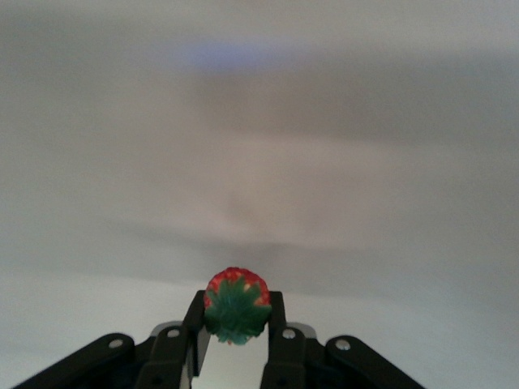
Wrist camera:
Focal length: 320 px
5 centimeters wide hole, the strawberry pass or not
Reply YES or NO.
Answer:
YES.
Compute the depth of the strawberry in camera coordinates. Use centimetres.
Answer:
13.2 centimeters.
